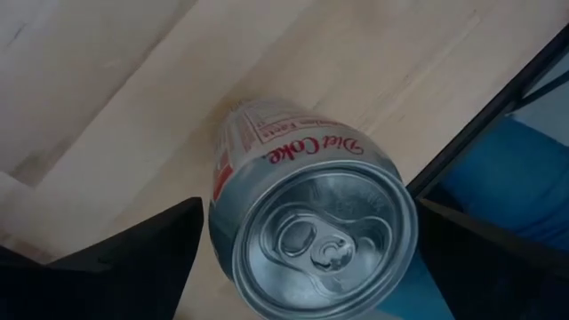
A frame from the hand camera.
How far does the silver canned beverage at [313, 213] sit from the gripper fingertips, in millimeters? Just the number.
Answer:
33
